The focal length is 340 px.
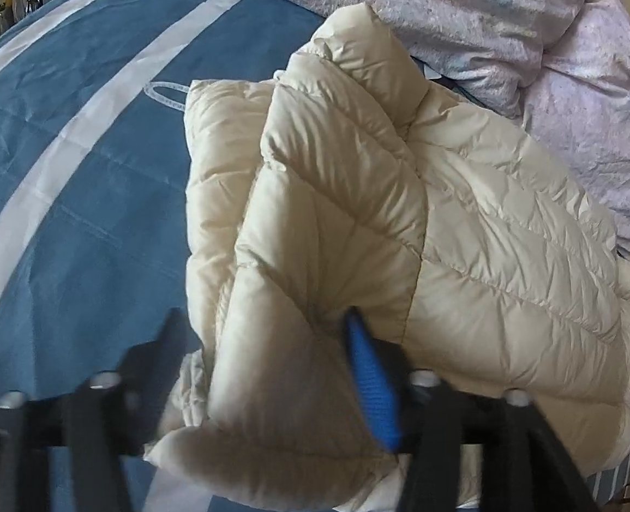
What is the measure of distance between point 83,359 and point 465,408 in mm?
150

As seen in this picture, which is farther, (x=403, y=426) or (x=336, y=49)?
(x=336, y=49)

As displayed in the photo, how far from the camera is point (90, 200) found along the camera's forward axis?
0.146 metres

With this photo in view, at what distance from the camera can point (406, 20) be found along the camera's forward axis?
0.312 m

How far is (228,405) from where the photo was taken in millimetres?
94

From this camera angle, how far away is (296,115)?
0.460ft

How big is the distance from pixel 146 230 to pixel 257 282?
82 millimetres

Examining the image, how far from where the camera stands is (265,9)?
28.9 cm

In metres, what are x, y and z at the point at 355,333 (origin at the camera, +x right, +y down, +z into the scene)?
(0.014, 0.026, 0.108)

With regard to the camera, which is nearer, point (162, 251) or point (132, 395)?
point (132, 395)

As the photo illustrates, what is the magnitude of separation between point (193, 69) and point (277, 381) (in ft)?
0.735

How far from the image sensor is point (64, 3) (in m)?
0.188

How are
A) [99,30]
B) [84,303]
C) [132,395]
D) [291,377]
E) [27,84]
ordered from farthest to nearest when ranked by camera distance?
1. [99,30]
2. [27,84]
3. [84,303]
4. [291,377]
5. [132,395]

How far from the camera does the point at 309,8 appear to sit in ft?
1.042

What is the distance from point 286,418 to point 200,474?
0.034m

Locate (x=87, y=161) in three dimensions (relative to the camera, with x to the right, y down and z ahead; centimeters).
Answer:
(-12.8, -5.3, 15.2)

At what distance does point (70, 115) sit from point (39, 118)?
0.90 inches

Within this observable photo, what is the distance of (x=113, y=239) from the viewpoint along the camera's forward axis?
0.145m

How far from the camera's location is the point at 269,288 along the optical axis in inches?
4.31

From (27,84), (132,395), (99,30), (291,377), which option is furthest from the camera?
(99,30)

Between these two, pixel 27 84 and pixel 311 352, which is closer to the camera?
pixel 311 352

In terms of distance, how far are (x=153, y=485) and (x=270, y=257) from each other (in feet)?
0.385

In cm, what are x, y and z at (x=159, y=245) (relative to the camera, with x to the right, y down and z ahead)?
(-7.7, -0.5, 15.5)
